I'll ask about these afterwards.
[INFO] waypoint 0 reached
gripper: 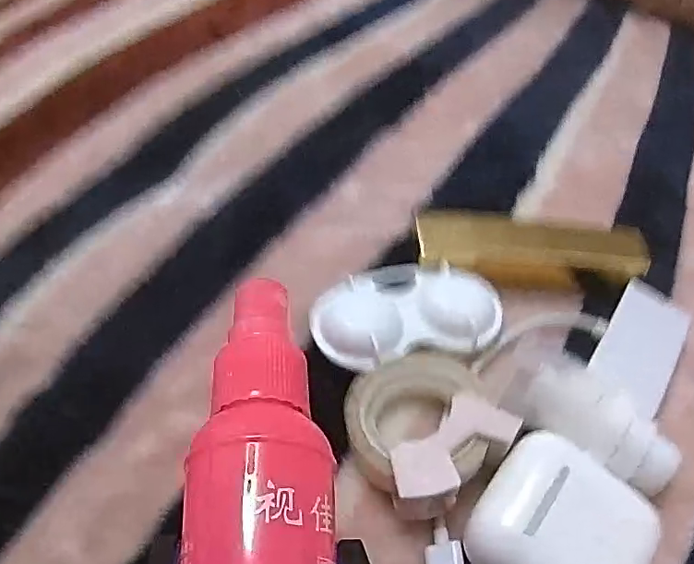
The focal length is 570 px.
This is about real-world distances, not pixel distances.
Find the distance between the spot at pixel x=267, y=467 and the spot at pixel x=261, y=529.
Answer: 1.1 cm.
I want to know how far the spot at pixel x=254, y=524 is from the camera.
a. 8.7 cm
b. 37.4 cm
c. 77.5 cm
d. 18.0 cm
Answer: a. 8.7 cm
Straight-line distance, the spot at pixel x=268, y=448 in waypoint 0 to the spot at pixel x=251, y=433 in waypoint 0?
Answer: 0.4 cm.
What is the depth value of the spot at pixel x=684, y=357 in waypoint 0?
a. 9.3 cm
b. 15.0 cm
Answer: b. 15.0 cm
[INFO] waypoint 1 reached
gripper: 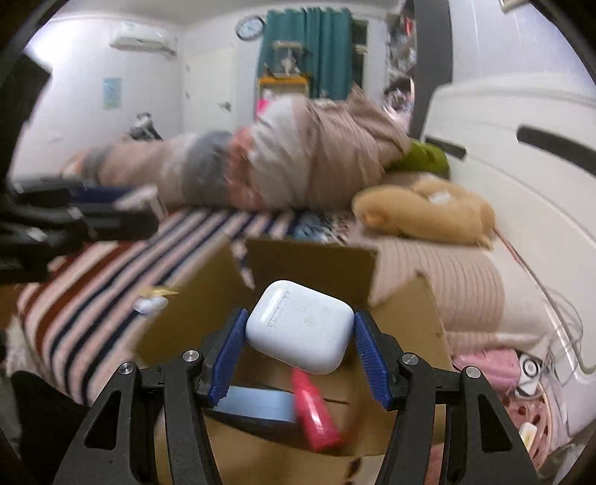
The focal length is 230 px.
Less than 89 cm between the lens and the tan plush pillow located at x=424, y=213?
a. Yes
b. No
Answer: a. Yes
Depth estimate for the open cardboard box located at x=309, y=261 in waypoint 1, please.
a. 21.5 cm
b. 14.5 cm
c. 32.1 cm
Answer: a. 21.5 cm
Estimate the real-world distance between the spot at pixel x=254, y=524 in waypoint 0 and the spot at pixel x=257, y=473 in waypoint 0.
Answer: 0.9 cm.
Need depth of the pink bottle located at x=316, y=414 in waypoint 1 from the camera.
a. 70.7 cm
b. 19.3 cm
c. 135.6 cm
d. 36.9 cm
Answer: b. 19.3 cm
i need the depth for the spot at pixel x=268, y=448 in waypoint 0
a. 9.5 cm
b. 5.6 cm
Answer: a. 9.5 cm
